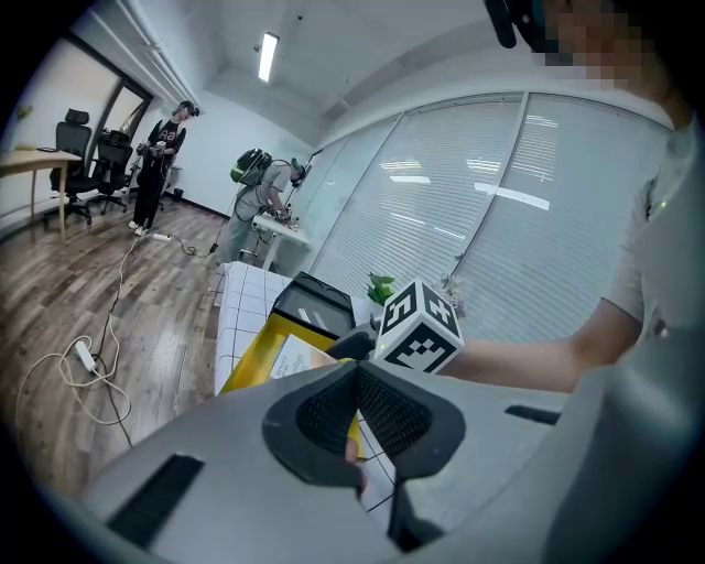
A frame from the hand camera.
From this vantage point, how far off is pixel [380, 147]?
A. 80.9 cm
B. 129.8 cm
B. 129.8 cm
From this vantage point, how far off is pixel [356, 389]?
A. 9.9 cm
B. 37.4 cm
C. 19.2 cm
A. 9.9 cm
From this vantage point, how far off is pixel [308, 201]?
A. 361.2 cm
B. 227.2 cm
B. 227.2 cm
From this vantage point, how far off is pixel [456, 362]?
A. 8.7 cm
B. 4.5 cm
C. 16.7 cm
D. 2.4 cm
C. 16.7 cm
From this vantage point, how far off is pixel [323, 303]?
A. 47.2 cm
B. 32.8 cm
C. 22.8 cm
A. 47.2 cm
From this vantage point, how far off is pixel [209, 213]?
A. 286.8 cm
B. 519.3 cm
A. 286.8 cm
